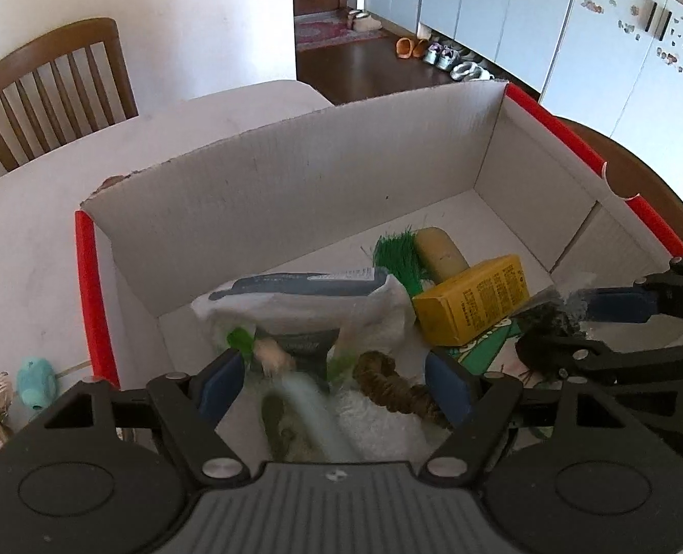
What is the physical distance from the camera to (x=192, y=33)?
850 mm

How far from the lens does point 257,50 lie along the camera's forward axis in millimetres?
999

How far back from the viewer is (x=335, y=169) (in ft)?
0.719

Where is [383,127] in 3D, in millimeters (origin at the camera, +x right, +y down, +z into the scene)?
(25, -87, 212)

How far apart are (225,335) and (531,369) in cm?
15.1

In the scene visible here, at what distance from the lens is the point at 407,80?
73.47 inches

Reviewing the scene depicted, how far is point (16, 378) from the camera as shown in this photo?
19.8 centimetres

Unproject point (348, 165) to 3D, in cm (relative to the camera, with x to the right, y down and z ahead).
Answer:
(0.5, -6.6, 22.3)

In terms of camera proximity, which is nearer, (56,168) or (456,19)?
(56,168)

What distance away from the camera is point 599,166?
18.3 cm

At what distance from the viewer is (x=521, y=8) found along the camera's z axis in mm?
1326

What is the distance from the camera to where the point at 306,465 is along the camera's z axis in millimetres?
62

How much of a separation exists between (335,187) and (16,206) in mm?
345

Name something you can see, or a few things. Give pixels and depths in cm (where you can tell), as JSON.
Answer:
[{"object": "white table", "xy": [7, 240], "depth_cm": 26.7}, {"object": "brown bead bracelet", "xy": [391, 383]}, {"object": "teal toy", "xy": [35, 381], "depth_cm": 18.4}]

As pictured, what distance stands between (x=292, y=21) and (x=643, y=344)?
3.890 feet

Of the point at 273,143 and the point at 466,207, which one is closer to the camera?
the point at 273,143

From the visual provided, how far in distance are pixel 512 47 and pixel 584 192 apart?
184.0 centimetres

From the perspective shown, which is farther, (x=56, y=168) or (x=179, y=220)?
(x=56, y=168)
